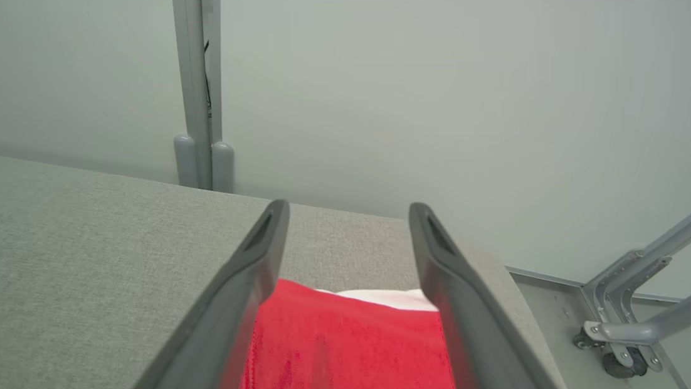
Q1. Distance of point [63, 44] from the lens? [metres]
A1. 0.469 metres.

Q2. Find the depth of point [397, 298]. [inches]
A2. 9.8 inches.

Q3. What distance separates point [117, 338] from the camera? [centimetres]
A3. 20.5 centimetres.

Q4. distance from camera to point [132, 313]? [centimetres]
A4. 22.0 centimetres.

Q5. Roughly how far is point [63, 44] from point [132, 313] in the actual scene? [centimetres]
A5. 49.9 centimetres.

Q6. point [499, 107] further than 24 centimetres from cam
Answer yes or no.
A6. Yes.

